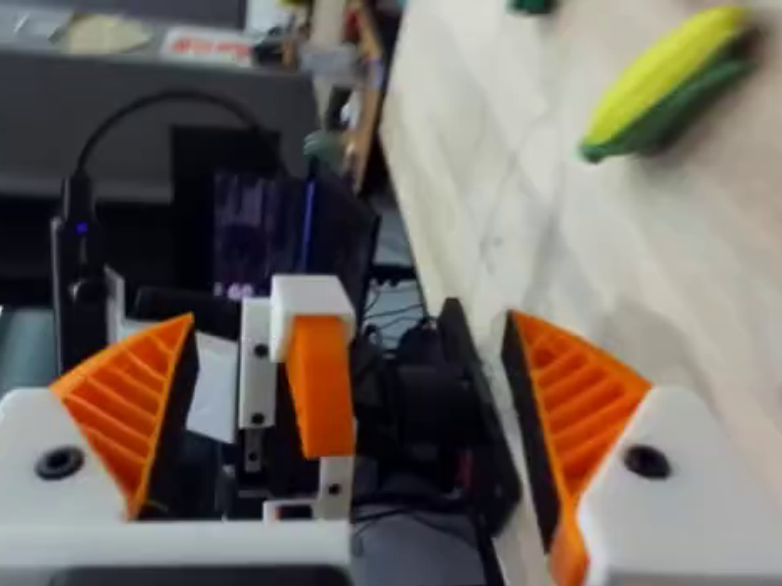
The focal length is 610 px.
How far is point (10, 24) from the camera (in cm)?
305.3
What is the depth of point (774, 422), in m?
0.23
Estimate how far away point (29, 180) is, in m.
3.22
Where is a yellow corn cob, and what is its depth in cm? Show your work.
Pixel: (665, 76)
Opposite edges: (640, 54), (694, 116)
Apparent span = sqrt((694 - 640)**2 + (116 - 54)**2) = 82 px
Actual span ~ 3.7 cm
Distance = focal length * actual span / apparent span = 610 * 3.7 / 82 = 27.5 cm
